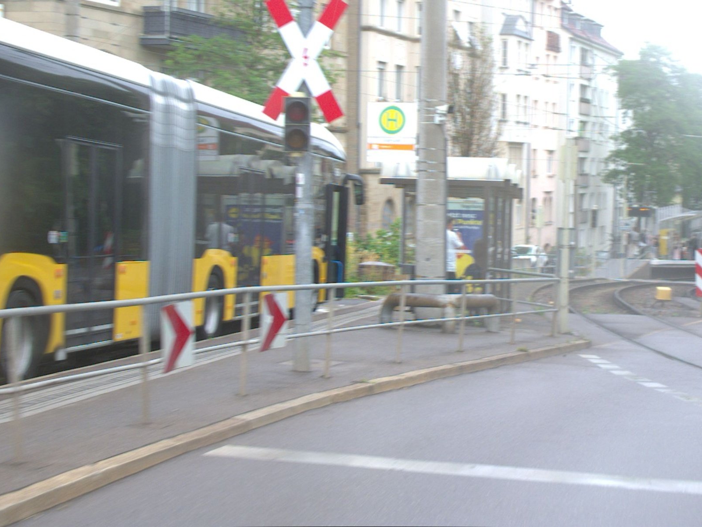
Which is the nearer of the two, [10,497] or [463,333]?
[10,497]

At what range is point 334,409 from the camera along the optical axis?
43.3 ft

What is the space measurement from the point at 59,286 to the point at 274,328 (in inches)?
88.3

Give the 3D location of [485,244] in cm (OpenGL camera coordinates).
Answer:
(256, 35, -2855)

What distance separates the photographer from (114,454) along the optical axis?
11.3m

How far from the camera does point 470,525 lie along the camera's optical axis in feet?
27.7

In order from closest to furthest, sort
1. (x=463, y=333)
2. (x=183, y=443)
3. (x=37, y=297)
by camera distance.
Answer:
(x=183, y=443), (x=37, y=297), (x=463, y=333)

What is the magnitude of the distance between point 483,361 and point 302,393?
16.3ft

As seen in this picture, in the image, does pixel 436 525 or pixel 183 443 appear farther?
pixel 183 443

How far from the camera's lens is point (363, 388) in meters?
14.6

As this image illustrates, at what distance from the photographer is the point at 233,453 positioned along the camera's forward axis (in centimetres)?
1064

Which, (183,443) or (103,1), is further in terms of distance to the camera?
(103,1)

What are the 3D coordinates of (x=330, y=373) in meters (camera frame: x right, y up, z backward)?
(-0.22, -1.13, -15.65)

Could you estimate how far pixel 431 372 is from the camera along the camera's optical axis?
16.4 m

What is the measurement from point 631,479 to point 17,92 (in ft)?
27.7

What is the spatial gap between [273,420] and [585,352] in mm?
10261

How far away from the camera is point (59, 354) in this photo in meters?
14.1

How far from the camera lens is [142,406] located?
40.2 ft

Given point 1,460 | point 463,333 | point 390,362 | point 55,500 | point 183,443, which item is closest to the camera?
point 55,500

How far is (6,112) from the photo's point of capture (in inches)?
622

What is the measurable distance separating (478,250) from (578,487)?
19.0 metres

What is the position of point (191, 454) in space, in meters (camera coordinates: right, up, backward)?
(-1.07, -1.27, -10.06)

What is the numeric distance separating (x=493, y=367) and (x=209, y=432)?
7177 mm
